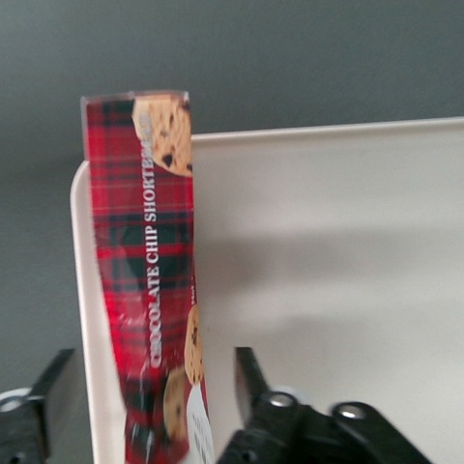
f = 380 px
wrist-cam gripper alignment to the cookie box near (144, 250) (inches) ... 0.0 to the left, then 2.1 up
